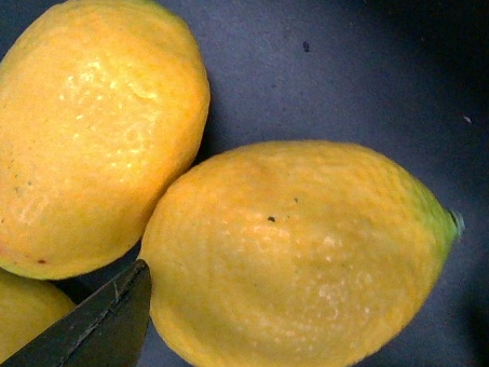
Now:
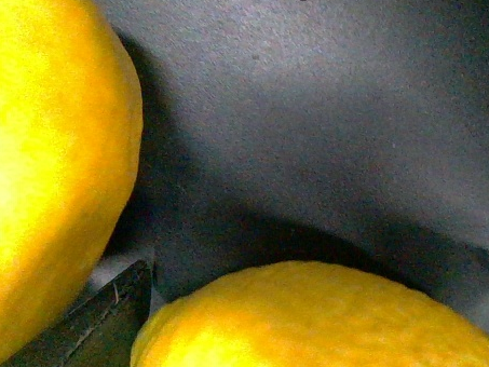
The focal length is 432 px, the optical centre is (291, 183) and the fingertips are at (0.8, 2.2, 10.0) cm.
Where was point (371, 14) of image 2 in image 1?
[349, 63]
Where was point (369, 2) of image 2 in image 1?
[348, 55]
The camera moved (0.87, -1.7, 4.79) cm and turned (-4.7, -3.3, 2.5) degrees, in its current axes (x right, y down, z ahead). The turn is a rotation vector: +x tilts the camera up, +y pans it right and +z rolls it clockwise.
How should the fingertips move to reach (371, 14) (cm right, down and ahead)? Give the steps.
Same point in image 1: (349, 63)
Lens distortion: small
Without the rotation = (349, 63) rotated by (4.7, 3.3, -2.5) degrees = (370, 19)
Shift in y = 19 - 14 = 5 px, too small to triangulate
Depth ≈ 9.5 cm
Right of the camera = (x - centre x) × depth / focal length = (371 - 291) × 9.5 / 432 = 1.8 cm
Down from the camera = (y - centre y) × depth / focal length = (14 - 183) × 9.5 / 432 = -3.7 cm
From the fingertips = (right, down, depth) - fingertips = (1.8, -3.7, 9.5) - (0.8, 2.2, 10.0) = (1.0, -5.9, -0.5) cm
Between the fingers? no
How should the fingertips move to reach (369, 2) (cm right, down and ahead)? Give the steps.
Same point in image 1: (348, 55)
Lens distortion: small
Without the rotation = (348, 55) rotated by (4.7, 3.3, -2.5) degrees = (369, 11)
Shift in y = 11 - 2 = 9 px, too small to triangulate
Depth ≈ 9.4 cm
Right of the camera = (x - centre x) × depth / focal length = (369 - 291) × 9.4 / 432 = 1.7 cm
Down from the camera = (y - centre y) × depth / focal length = (2 - 183) × 9.4 / 432 = -3.9 cm
From the fingertips = (right, down, depth) - fingertips = (1.7, -3.9, 9.4) - (0.8, 2.2, 10.0) = (0.9, -6.1, -0.6) cm
Between the fingers? no
